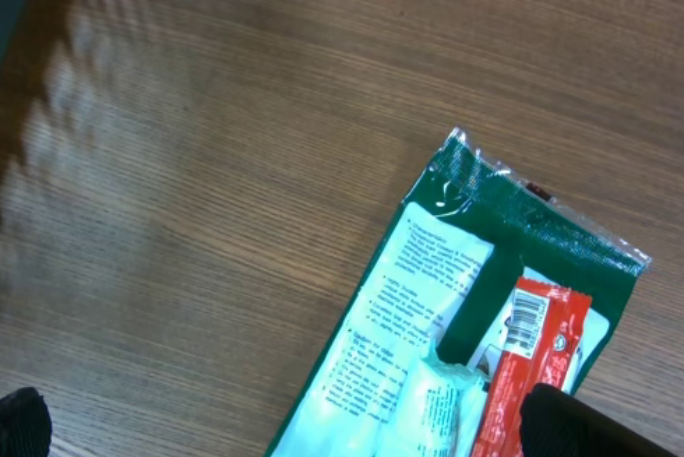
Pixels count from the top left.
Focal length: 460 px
**Suppose the red packet at <550, 309> gets bumped leftward in the photo. Does that move it toward the centre?**
yes

**Suppose the picture is drawn on a screen starting at its top row. Which shows up first, the red packet at <550, 309> or the green pack at <482, 231>?**
the green pack

